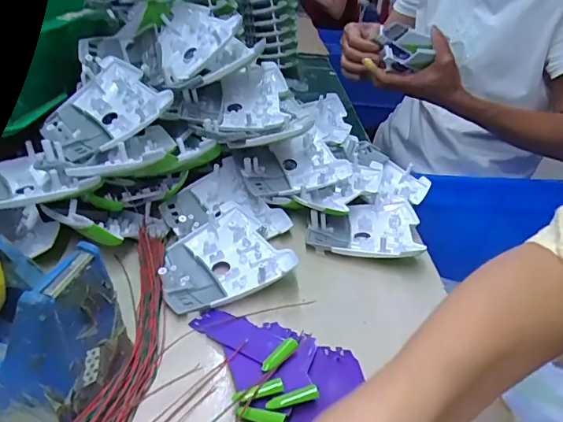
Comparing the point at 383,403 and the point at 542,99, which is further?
the point at 542,99

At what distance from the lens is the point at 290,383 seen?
283mm

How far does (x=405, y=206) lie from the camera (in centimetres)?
47.6

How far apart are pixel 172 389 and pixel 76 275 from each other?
94 mm

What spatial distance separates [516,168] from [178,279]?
65.7 centimetres

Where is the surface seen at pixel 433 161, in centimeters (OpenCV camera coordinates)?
(27.1, -8.8, 81.2)

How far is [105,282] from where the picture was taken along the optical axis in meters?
0.27

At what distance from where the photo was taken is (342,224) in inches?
18.17

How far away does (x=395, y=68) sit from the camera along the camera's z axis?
65.9 centimetres

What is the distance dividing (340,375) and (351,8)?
1.65m

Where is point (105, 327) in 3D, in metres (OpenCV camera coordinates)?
(-0.105, 0.070, 0.273)

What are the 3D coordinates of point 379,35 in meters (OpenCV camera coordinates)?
(0.143, -0.256, 0.666)

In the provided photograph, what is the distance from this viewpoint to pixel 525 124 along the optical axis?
0.71m

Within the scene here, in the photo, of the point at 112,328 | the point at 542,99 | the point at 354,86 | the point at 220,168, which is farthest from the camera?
the point at 354,86

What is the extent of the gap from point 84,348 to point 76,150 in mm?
204

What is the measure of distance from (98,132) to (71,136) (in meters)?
0.02

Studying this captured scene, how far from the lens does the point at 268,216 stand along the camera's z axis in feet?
1.50

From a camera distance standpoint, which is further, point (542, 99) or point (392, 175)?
point (542, 99)

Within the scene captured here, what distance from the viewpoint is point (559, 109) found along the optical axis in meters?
0.69

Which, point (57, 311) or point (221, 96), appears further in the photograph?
point (221, 96)

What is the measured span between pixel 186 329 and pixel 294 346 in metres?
0.08

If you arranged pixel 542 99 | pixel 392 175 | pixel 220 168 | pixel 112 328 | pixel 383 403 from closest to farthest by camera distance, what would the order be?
pixel 383 403 < pixel 112 328 < pixel 220 168 < pixel 392 175 < pixel 542 99

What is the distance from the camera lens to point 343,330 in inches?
13.61
